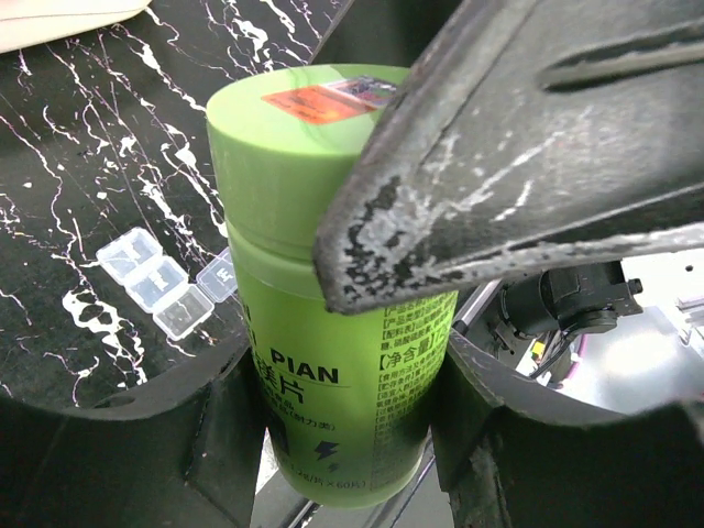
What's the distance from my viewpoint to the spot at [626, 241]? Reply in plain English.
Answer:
Roughly 5.0 centimeters from the viewpoint.
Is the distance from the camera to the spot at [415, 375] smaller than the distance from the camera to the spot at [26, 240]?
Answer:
Yes
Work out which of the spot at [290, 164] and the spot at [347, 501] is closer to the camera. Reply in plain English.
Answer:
the spot at [290, 164]
